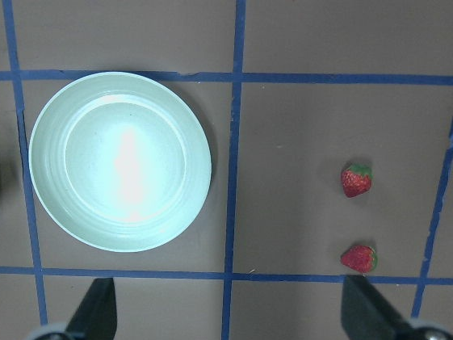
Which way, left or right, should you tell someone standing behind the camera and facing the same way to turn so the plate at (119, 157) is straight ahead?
left
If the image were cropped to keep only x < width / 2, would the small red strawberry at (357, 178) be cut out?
yes
